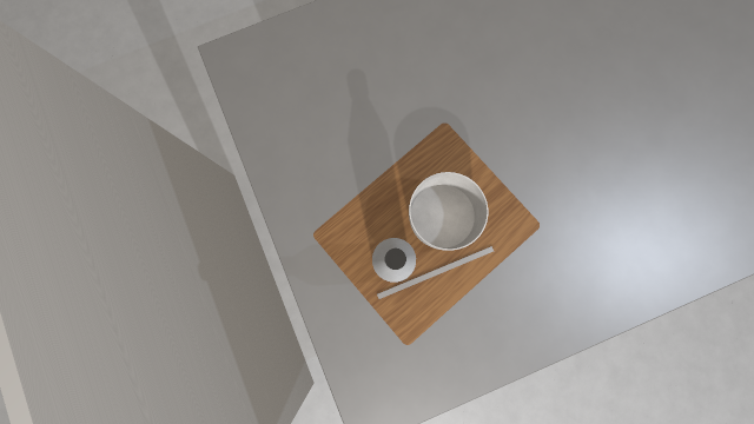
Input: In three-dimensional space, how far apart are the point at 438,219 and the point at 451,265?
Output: 0.085 m
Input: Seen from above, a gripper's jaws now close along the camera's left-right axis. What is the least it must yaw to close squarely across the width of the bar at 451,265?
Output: 69°
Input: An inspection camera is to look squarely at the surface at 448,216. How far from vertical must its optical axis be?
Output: 0°
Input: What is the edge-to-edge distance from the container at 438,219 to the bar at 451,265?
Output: 0.024 m
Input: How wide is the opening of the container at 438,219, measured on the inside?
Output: 0.126 m
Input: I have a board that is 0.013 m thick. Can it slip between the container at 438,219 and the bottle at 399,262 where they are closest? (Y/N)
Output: Y
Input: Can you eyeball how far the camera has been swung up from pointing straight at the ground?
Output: 8°
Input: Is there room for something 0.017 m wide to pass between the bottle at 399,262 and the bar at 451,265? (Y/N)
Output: N
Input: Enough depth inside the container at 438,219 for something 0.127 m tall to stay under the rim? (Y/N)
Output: N
